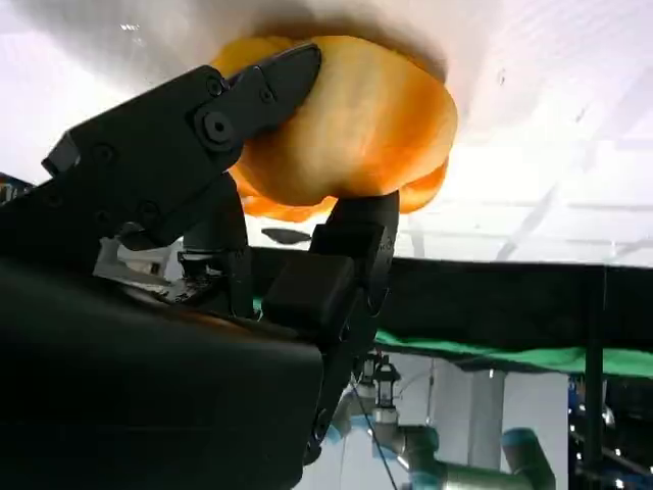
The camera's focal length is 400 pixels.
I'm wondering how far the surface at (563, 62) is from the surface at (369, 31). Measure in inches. Best guess: 2.6 in.
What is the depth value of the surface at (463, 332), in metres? Estimated at 0.731 m.
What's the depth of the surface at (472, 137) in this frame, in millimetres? Depth: 193 mm.
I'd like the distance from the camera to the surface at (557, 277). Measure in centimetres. Around 70.8 cm.
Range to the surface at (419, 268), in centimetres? I'd estimate 77.9 cm.
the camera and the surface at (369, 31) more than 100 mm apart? yes
